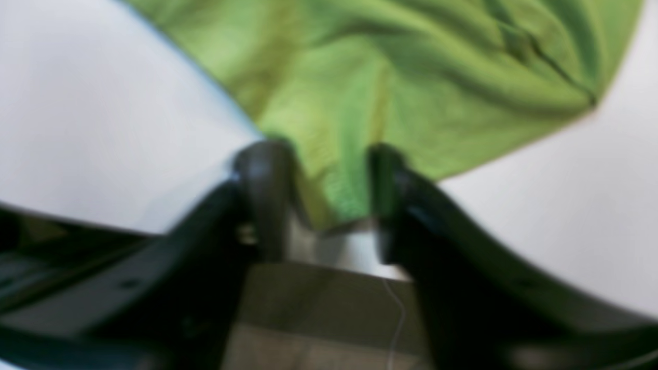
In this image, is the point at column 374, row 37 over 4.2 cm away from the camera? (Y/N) Y
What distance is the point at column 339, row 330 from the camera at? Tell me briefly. The point at column 339, row 330 sits about 90.5 cm away.
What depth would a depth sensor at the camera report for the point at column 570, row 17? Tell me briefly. It's about 10.0 cm away.
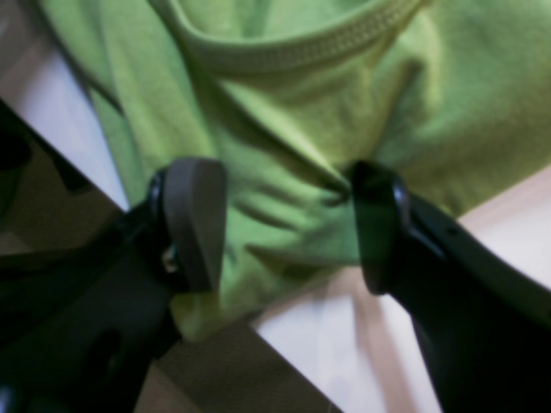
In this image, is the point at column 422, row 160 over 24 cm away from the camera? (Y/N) N
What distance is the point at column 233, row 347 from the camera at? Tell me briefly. The point at column 233, row 347 sits about 86.3 cm away.
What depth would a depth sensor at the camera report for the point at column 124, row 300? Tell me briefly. It's about 7.2 cm away.
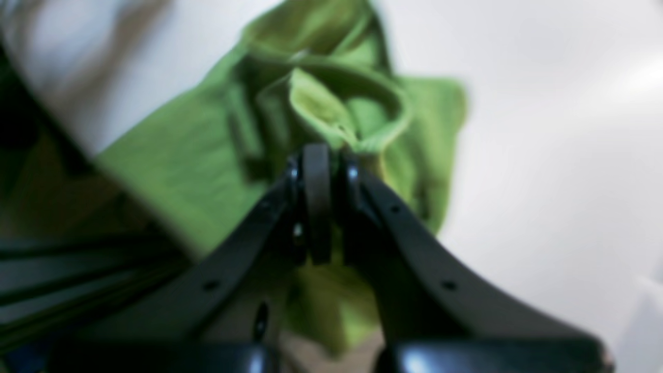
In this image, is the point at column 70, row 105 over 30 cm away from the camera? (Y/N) N
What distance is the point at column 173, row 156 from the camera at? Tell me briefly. The point at column 173, row 156 sits about 17.7 cm away.
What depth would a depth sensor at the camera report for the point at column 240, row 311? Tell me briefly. It's about 5.9 cm away.
